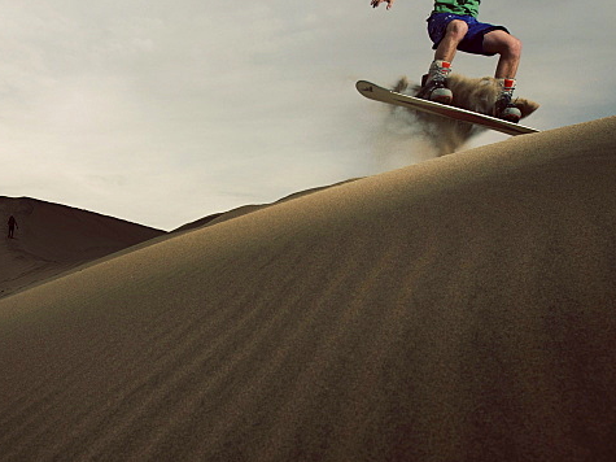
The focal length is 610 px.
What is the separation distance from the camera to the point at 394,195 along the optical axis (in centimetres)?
364

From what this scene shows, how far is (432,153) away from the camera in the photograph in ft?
26.5

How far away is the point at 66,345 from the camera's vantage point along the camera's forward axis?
2948 mm

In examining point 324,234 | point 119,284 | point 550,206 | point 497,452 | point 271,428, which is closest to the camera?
point 497,452

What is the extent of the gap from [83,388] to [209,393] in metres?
0.70

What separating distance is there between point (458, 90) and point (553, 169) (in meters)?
4.44

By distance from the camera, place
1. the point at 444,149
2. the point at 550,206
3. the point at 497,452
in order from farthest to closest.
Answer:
the point at 444,149
the point at 550,206
the point at 497,452

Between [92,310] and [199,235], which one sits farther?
[199,235]

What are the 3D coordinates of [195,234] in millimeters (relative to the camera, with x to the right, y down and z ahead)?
(-981, 31, 5086)

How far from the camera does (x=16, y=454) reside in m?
1.99

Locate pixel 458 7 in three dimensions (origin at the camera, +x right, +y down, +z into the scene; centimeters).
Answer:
(160, -248, 718)

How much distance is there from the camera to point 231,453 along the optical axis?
1673 millimetres

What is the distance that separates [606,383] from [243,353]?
3.76 ft

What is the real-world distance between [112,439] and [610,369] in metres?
1.43

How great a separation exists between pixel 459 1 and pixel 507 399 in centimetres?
642

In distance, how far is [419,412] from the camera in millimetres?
1615

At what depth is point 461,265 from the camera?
234cm

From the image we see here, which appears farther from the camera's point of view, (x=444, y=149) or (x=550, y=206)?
(x=444, y=149)

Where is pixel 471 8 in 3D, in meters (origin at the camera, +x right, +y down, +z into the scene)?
(1.74, -2.47, 7.21)

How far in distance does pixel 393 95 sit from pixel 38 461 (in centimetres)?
632

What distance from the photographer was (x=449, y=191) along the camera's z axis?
332 centimetres

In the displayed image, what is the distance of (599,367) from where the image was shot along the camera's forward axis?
1602 millimetres

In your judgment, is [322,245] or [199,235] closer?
[322,245]
